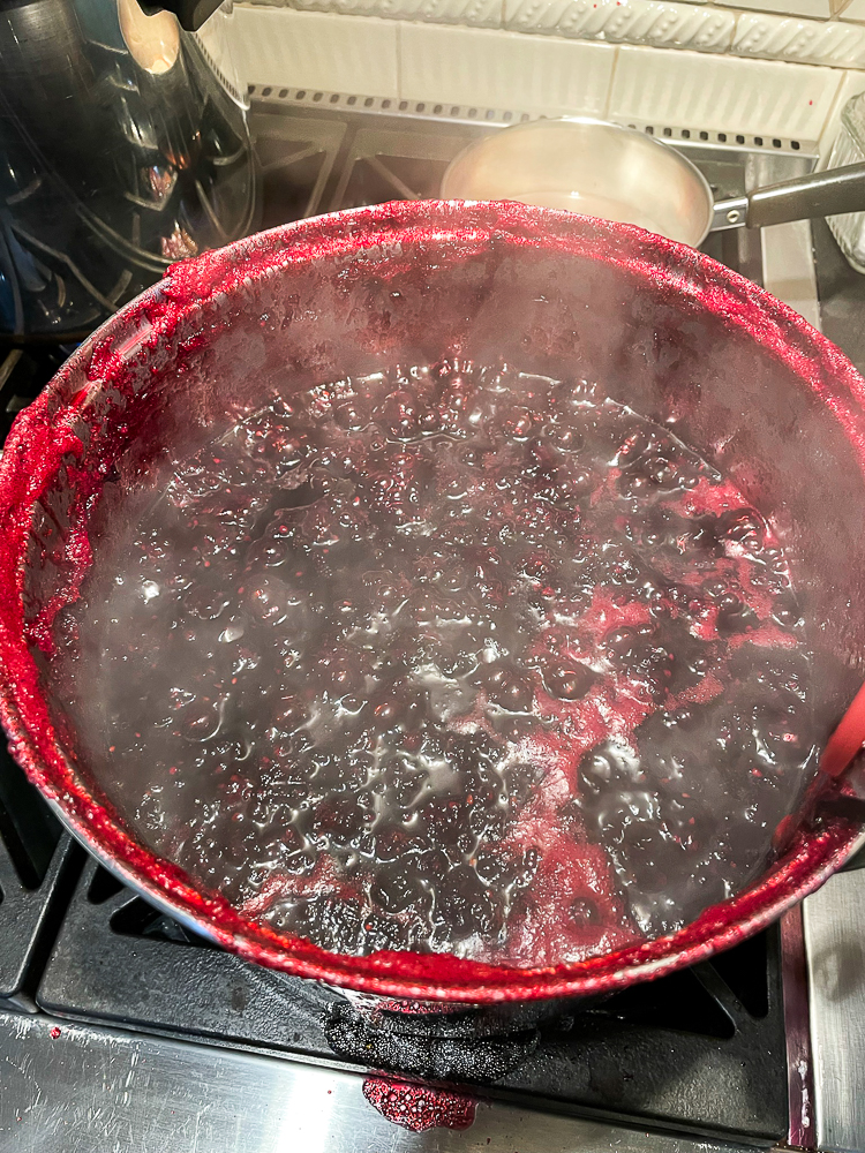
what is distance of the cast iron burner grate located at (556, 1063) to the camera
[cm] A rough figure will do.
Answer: 44
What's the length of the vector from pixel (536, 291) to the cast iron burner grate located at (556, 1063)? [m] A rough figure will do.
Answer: 0.35
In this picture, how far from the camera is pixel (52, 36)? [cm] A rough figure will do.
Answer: 45
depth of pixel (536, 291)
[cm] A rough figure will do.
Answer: 54
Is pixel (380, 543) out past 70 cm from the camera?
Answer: no
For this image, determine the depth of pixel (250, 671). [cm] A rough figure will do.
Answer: 48
